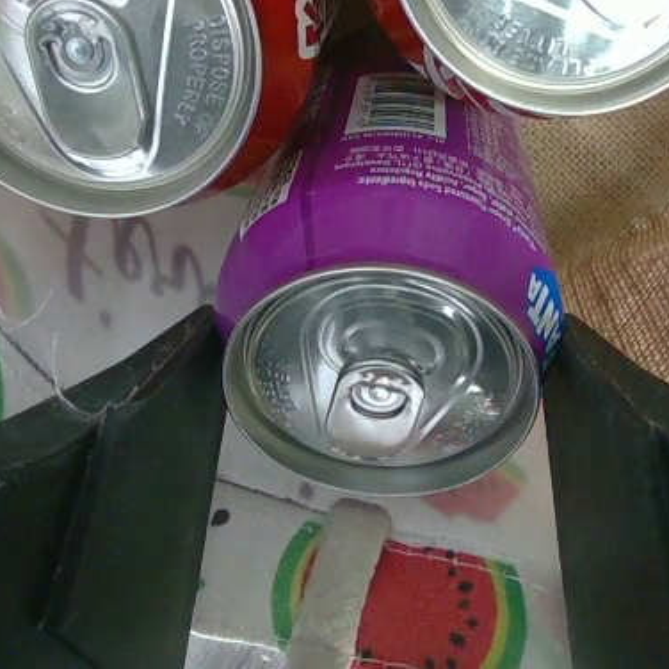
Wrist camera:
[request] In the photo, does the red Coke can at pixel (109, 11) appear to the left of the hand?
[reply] yes
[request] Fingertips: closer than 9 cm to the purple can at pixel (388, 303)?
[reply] yes
